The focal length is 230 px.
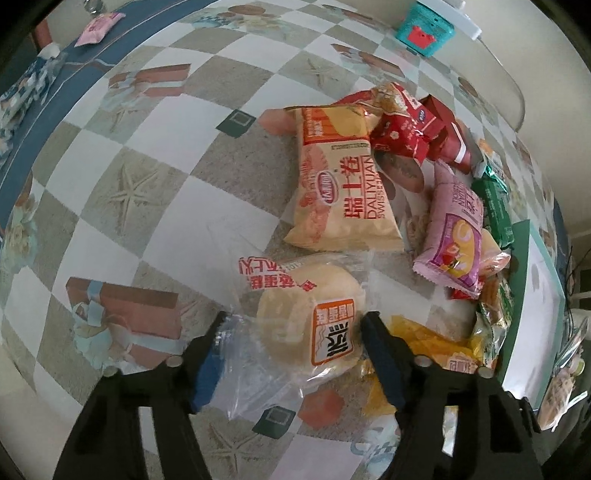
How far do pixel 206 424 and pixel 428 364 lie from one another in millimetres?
131

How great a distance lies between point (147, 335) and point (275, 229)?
0.103 meters

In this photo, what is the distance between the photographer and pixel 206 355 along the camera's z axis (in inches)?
3.00

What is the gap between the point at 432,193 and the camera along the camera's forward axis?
180mm

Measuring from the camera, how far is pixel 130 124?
133mm

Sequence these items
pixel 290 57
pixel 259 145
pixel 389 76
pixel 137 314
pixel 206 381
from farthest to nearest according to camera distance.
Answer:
pixel 389 76
pixel 290 57
pixel 259 145
pixel 137 314
pixel 206 381

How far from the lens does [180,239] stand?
127mm

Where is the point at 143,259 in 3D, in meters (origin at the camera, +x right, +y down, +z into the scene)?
(-0.092, 0.010, 0.119)

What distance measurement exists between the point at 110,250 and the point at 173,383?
10.3cm

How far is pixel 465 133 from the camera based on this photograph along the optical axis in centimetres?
20.4

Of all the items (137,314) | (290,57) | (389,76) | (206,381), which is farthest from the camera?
(389,76)

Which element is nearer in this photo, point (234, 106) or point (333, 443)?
point (333, 443)

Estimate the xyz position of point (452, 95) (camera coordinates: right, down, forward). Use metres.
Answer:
(0.235, -0.224, 0.241)

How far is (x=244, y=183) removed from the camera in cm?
14.3

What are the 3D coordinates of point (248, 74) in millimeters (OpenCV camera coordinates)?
(-41, -147, 165)

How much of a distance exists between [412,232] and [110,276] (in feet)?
0.709

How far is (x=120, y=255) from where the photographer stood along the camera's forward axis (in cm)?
11.6

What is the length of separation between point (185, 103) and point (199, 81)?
3.0 cm

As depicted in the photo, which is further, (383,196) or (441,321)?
(441,321)

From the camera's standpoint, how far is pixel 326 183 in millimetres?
120

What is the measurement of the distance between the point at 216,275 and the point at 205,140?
9.3cm

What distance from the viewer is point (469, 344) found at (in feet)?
0.465

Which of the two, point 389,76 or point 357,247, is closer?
point 357,247
